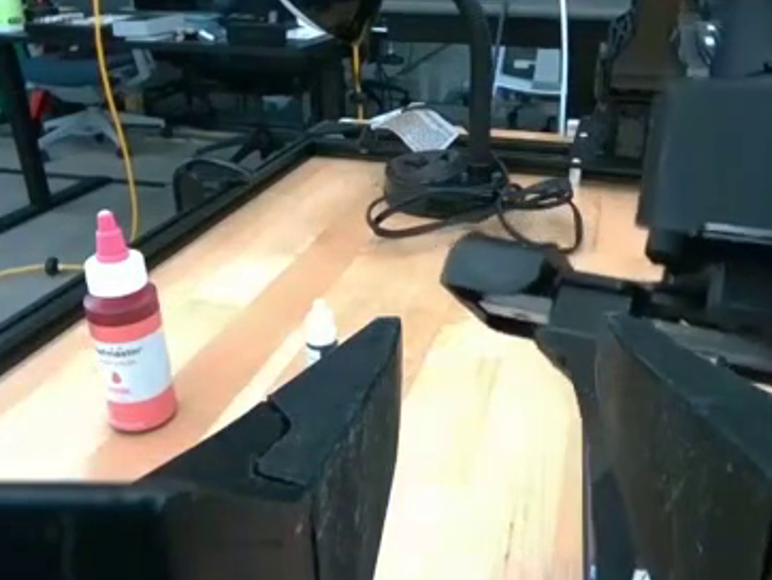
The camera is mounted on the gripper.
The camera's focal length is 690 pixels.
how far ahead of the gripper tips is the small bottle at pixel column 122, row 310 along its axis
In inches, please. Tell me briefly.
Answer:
Roughly 8.2 inches.
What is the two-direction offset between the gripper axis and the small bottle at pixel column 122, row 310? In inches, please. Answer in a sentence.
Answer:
It's 6.7 inches left and 3.9 inches down.
